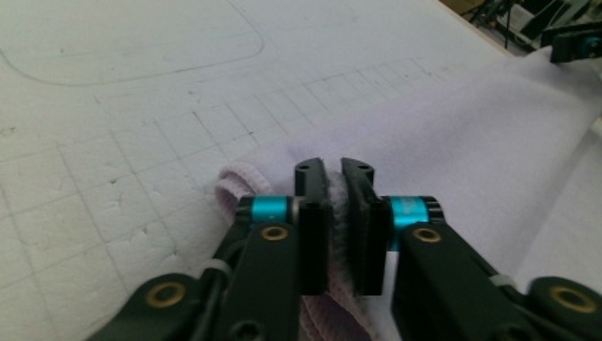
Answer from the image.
distance from camera to the spot at <229, 245> (centimetres) = 7
spatial distance the towel at pixel <439, 134> to the spot at <463, 22> (centimetres) = 33
point-to-point distance the spot at <280, 68>–the spot at <487, 14> (centimetres) = 293
